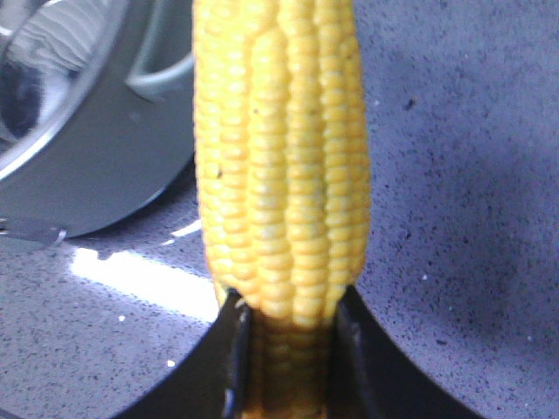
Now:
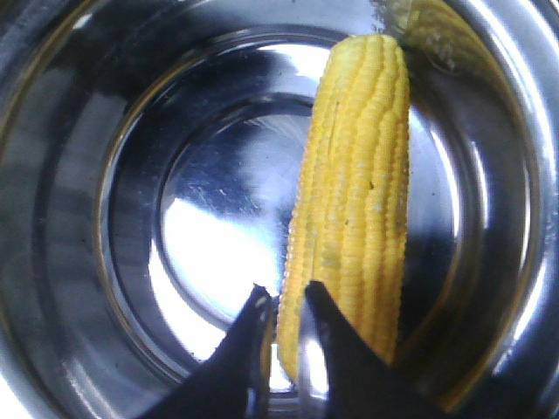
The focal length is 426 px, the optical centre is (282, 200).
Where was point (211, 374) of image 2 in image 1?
on the gripper
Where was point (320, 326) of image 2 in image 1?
on the gripper
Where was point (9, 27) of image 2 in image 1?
out of view
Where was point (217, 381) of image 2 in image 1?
on the gripper
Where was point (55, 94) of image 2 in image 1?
out of view
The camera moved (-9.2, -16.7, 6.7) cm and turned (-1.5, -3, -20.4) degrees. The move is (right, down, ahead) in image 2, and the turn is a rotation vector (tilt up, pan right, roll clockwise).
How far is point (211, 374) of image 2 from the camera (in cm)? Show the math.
Same point in image 1: it moves with the camera, so can't triangulate
Estimated depth ≈ 7.4 cm
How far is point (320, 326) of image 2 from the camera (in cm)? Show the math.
Same point in image 1: it moves with the camera, so can't triangulate
Estimated depth ≈ 9.0 cm
